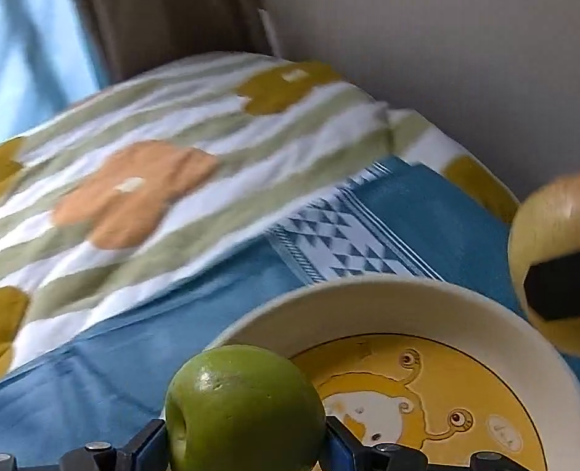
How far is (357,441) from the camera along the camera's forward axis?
0.110 m

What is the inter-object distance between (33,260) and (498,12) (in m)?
0.872

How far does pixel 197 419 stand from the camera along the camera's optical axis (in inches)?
4.35

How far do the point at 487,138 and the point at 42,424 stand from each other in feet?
2.910

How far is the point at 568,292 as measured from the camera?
10.8 centimetres

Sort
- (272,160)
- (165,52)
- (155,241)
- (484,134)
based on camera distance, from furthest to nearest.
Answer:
(165,52), (484,134), (272,160), (155,241)

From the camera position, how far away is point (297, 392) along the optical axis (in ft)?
0.390

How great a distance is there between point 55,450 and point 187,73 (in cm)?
102.9

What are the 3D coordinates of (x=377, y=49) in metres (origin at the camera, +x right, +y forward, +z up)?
(0.207, 0.999, 0.439)

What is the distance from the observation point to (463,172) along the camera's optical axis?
0.605 m

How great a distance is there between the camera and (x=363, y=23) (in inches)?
38.95

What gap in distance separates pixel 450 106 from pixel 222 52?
27.57 inches

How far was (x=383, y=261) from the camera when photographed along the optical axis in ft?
0.949

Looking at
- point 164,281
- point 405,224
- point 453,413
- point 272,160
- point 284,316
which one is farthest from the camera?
point 272,160

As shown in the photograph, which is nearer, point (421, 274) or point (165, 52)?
point (421, 274)

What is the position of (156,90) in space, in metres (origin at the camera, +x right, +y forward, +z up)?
(-0.298, 1.008, 0.347)

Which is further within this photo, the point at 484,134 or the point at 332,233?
the point at 484,134

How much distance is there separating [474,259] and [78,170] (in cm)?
76.6

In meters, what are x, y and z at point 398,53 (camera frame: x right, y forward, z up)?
(0.242, 0.947, 0.410)

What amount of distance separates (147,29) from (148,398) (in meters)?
1.240

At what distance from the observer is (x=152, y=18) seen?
1.195 meters

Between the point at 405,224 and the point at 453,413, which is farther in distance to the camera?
the point at 405,224

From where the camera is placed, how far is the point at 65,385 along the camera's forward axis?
0.804 ft
